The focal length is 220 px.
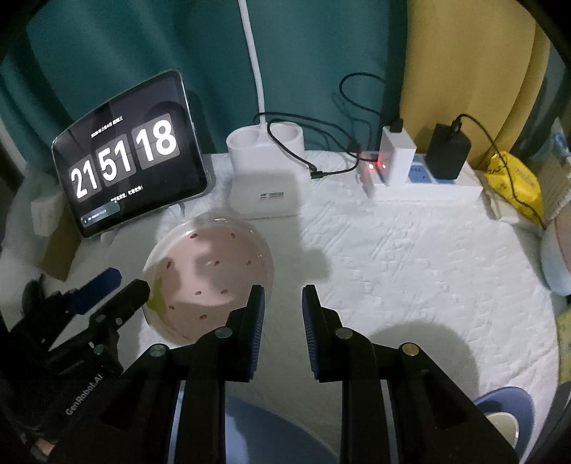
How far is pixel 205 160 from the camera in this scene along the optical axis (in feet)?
1.07

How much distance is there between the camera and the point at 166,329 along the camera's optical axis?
0.475 feet

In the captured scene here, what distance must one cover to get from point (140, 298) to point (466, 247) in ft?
1.10

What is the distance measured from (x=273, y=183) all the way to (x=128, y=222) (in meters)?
0.23

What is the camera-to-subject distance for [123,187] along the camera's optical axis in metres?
0.24

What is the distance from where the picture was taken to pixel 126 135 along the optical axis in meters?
0.21

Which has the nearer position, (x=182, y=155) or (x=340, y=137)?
(x=182, y=155)

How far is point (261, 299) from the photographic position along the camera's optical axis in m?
0.11

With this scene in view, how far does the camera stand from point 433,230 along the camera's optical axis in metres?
0.22

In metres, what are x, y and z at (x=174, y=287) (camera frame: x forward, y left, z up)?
(0.190, 0.105, -0.054)

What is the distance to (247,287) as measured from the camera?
209mm

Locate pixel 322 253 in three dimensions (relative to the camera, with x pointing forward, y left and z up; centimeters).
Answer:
(22.4, -4.1, -2.2)

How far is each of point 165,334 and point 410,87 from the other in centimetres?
35.1

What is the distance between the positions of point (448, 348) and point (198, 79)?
436 mm

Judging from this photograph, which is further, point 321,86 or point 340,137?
point 340,137

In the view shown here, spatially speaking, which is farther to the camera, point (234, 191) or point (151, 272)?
point (234, 191)

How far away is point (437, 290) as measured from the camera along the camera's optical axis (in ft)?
0.60

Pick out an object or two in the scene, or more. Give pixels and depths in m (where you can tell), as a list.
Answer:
- yellow packet (514, 186)
- power strip (421, 186): 0.231 m
- blue bowl (506, 414)
- blue plate (264, 425)
- tabletop (410, 257): 0.207 m
